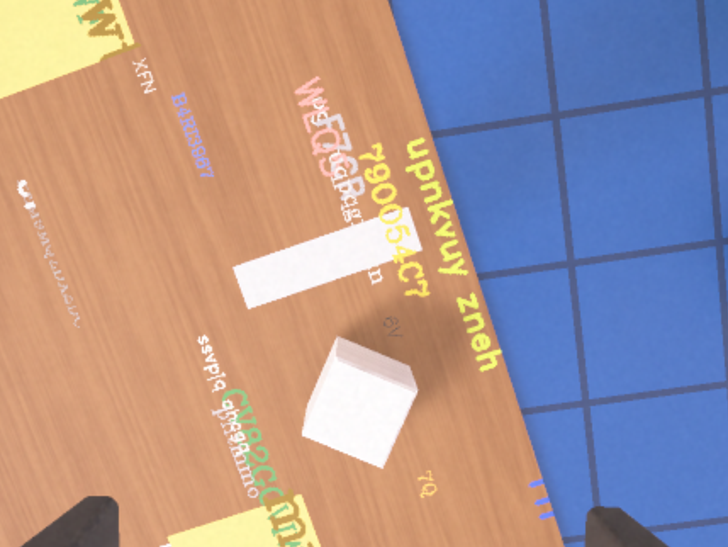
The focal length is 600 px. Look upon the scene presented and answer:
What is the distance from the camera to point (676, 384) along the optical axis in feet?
0.735

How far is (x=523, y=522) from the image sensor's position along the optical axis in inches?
8.95

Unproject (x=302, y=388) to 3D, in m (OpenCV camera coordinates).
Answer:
(-0.023, 0.042, 0.218)

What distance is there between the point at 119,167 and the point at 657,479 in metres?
0.227

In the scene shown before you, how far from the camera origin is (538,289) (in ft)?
0.714

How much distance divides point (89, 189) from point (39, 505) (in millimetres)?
121

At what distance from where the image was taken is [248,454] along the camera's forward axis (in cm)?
22.1

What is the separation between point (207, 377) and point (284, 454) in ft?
0.132

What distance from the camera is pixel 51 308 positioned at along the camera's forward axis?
21.1cm

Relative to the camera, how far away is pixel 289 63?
20.2 cm

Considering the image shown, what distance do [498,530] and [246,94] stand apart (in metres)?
0.184

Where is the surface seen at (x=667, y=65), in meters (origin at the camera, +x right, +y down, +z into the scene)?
(0.104, -0.071, 0.208)

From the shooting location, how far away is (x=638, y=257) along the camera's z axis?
21.7cm

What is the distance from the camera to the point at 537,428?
0.225m

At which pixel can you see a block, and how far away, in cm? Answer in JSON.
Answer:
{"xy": [360, 401], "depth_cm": 19.0}
